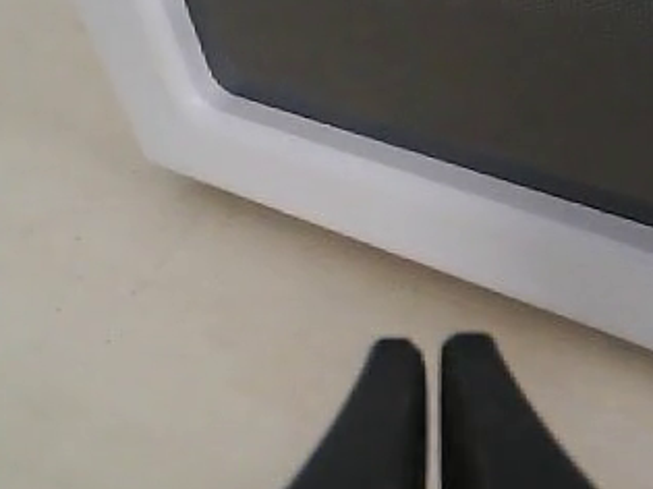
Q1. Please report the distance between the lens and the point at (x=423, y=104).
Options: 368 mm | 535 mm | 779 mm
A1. 368 mm

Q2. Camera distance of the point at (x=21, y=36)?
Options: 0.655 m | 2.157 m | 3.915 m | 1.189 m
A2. 0.655 m

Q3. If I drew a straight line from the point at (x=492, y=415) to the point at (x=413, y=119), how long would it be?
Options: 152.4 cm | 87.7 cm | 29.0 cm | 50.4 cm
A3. 29.0 cm

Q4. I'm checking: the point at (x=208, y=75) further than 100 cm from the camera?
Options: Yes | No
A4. No

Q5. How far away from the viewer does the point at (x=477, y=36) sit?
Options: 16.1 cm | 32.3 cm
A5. 32.3 cm

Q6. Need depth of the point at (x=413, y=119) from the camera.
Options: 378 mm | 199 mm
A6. 378 mm

